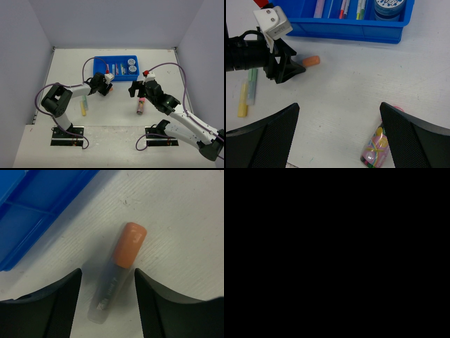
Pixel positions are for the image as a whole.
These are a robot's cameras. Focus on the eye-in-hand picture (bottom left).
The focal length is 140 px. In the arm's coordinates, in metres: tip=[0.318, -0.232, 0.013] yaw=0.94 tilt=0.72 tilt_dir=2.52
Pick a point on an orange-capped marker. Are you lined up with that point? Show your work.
Orange-capped marker: pixel (127, 245)
Going straight down, the gripper lands at: (106, 276)
Gap right in the picture ≈ 0.022 m
Gap up in the picture ≈ 0.036 m
Picture right, in the arm's axes = (cos(yaw), sin(yaw)) = (cos(0.94), sin(0.94)) = (0.590, 0.808)
Picture up, in the arm's axes = (-sin(yaw), cos(yaw)) = (-0.808, 0.590)
Move = gap right × picture right + gap up × picture up = 0.022 × (0.590, 0.808) + 0.036 × (-0.808, 0.590) = (-0.016, 0.039) m
New position = tip + move = (0.318, -0.232) + (-0.016, 0.039) = (0.302, -0.193) m
Length of the move = √((-0.016)² + 0.039²) = 0.042 m
Lined up (within 0.02 m)? 0.042 ≥ 0.02, so no
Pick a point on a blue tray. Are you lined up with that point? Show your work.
Blue tray: pixel (31, 222)
Going straight down, the gripper lands at: (106, 276)
Gap right in the picture ≈ -0.063 m
Gap up in the picture ≈ 0.056 m
Picture right, in the arm's axes = (cos(yaw), sin(yaw)) = (cos(0.94), sin(0.94)) = (0.590, 0.808)
Picture up, in the arm's axes = (-sin(yaw), cos(yaw)) = (-0.808, 0.590)
Move = gap right × picture right + gap up × picture up = -0.063 × (0.590, 0.808) + 0.056 × (-0.808, 0.590) = (-0.082, -0.018) m
New position = tip + move = (0.318, -0.232) + (-0.082, -0.018) = (0.236, -0.250) m
Length of the move = √((-0.082)² + (-0.018)²) = 0.084 m
Lined up (within 0.02 m)? 0.084 ≥ 0.02, so no
